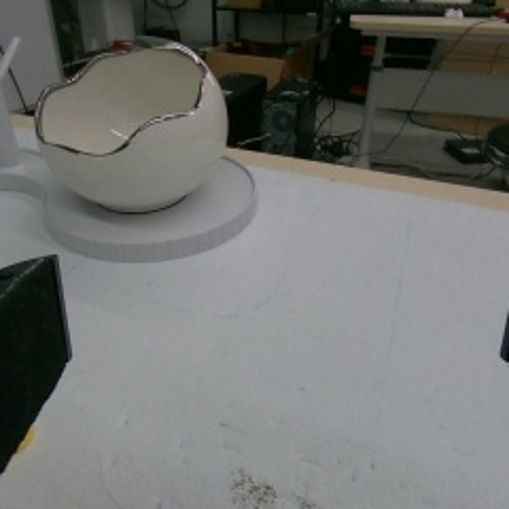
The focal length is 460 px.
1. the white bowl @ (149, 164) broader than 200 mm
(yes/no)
No.
